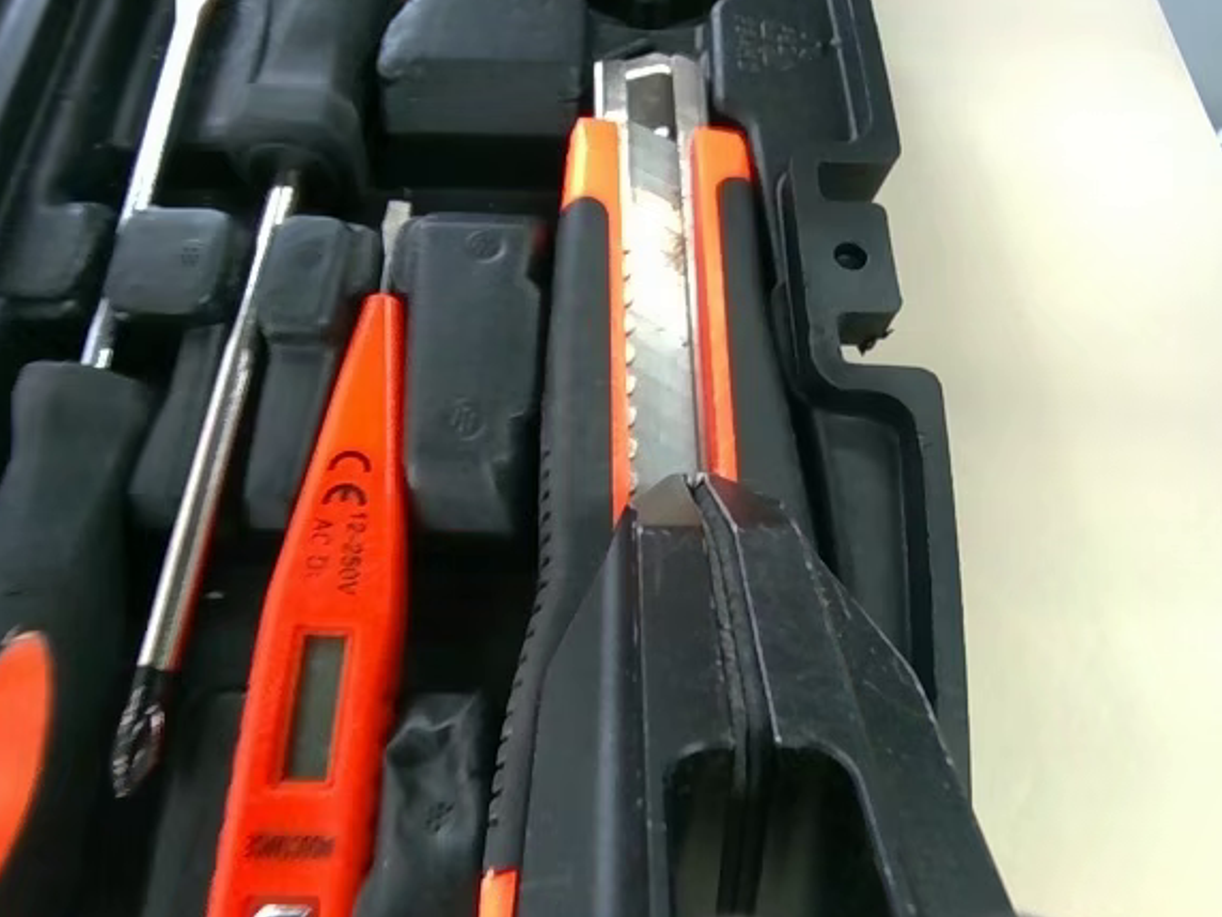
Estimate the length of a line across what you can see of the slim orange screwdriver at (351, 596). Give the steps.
Actual size: about 1.7 cm
Edge pixels: (271, 583), (404, 606)
Apparent size = sqrt((404 - 271)^2 + (606 - 583)^2) = 135 px
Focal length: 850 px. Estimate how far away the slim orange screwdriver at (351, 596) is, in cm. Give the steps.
Distance from the camera = focal length * actual size / apparent size = 850 * 1.7 / 135 = 10.7 cm
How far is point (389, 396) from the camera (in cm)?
11.7
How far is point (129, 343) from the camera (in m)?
0.125
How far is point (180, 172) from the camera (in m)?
0.140
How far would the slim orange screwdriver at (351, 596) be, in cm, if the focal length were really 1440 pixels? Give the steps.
Distance from the camera = focal length * actual size / apparent size = 1440 * 1.7 / 135 = 18.1 cm
